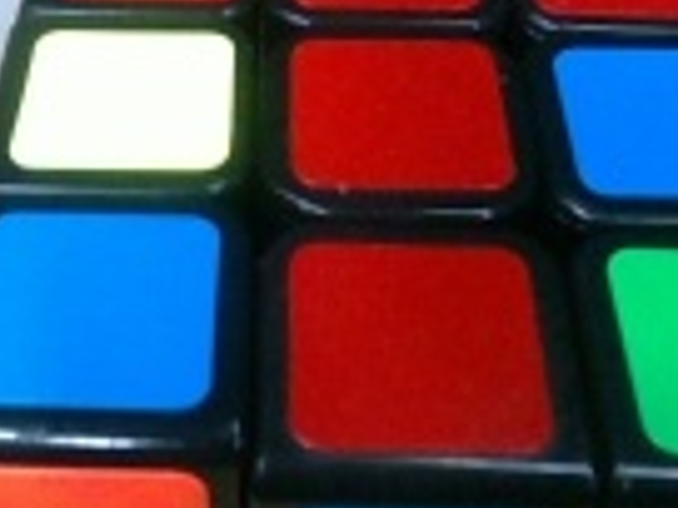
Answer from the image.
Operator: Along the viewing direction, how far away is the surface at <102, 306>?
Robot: Depth: 0.071 metres.
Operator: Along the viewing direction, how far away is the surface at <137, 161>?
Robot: Depth: 0.080 metres.
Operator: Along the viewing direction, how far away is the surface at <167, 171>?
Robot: Depth: 0.079 metres.
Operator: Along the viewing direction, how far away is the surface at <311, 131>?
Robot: Depth: 0.083 metres.
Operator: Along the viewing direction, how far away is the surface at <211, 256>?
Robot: Depth: 0.075 metres.
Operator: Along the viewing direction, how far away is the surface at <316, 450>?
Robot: Depth: 0.066 metres.
